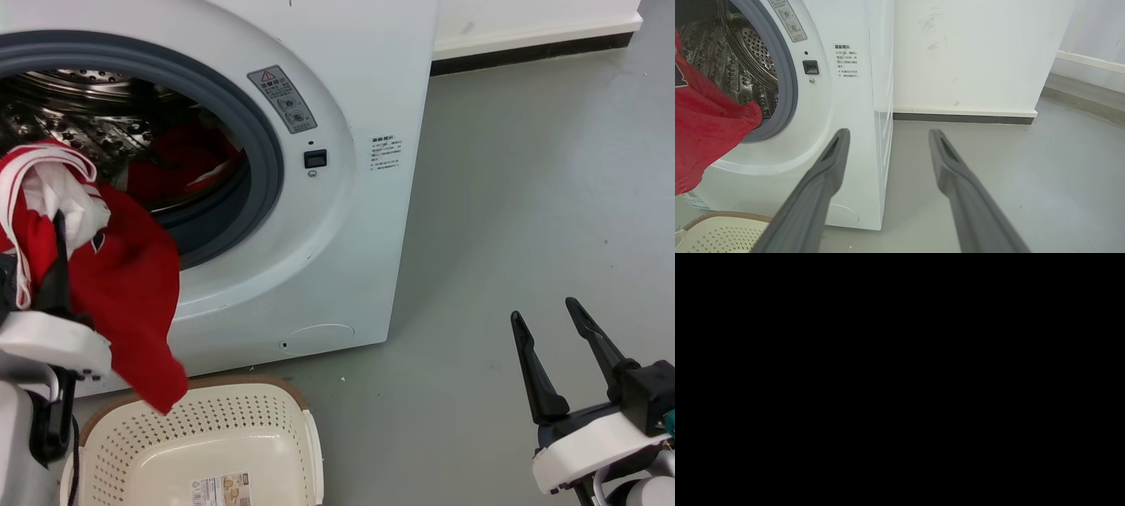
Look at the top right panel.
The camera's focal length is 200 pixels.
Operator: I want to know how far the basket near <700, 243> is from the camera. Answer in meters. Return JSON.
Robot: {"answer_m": 0.430}
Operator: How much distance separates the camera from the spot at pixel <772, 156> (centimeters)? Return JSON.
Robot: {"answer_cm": 43.0}
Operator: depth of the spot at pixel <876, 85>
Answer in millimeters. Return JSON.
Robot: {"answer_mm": 329}
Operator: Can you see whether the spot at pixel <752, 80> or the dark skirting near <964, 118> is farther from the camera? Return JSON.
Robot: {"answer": "dark skirting near <964, 118>"}
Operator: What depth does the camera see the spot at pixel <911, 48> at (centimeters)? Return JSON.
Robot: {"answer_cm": 86.2}
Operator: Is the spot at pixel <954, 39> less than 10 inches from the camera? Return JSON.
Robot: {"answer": false}
